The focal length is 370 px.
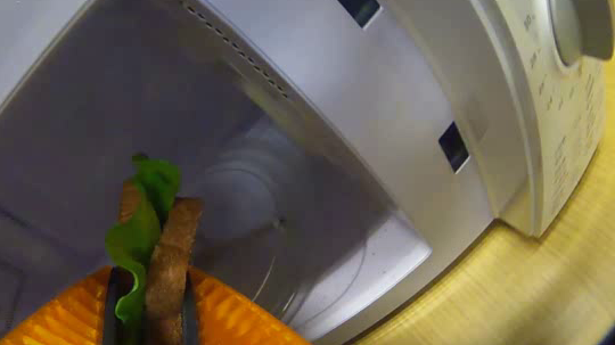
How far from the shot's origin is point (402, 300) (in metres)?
0.182

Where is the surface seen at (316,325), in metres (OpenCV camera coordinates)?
(0.012, 0.088, 0.178)

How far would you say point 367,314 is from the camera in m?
0.177

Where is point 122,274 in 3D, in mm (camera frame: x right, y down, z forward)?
(-60, 43, 111)

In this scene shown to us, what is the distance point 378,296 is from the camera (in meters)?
0.170

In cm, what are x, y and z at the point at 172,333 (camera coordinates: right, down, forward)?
(-3.7, 6.1, 10.4)

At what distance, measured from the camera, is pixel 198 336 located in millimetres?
92

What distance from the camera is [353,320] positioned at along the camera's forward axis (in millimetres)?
176

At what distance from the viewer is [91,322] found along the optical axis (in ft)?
0.286

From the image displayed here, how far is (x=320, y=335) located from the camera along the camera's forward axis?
175mm

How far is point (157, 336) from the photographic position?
0.103 m

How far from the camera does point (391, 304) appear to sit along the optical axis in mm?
180
